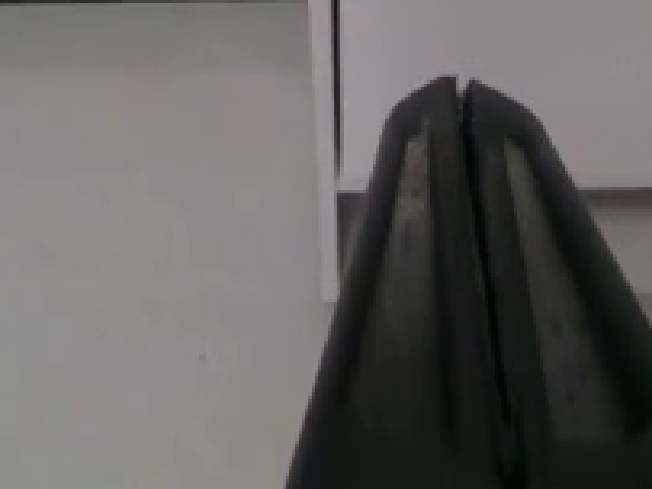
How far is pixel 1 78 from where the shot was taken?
673 mm

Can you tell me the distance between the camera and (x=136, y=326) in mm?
592

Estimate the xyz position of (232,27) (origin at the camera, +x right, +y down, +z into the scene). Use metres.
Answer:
(-0.062, -0.145, 0.690)

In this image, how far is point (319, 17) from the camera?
398 millimetres

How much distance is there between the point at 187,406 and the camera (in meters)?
0.569

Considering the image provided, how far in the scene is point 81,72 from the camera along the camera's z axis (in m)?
0.675

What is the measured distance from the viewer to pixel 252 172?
0.638 metres

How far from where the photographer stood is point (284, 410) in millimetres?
568

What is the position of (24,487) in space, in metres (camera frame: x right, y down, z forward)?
(-0.153, 0.122, 0.549)

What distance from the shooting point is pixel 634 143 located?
48.0 cm

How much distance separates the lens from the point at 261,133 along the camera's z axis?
650 millimetres
